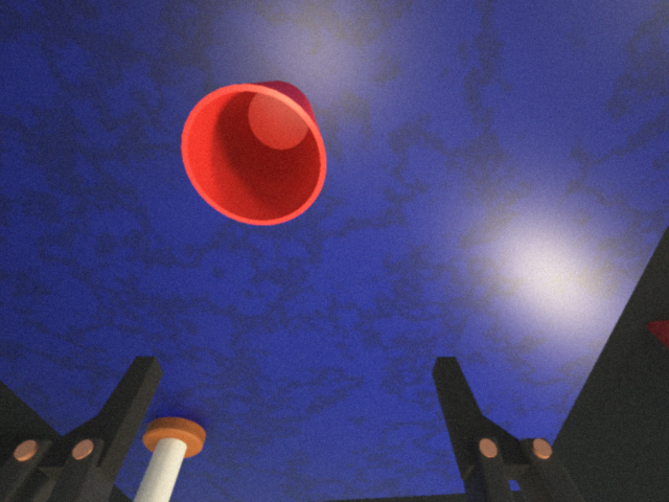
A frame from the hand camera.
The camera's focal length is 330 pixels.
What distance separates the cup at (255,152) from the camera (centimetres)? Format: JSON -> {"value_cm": 25.9}
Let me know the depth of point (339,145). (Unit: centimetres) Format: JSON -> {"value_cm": 28.1}
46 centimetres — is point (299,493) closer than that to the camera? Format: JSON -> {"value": false}
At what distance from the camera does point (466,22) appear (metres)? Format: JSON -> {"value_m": 0.234}
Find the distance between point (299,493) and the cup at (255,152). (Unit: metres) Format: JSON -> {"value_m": 0.696}
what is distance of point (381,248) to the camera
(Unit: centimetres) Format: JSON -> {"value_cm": 34.0}
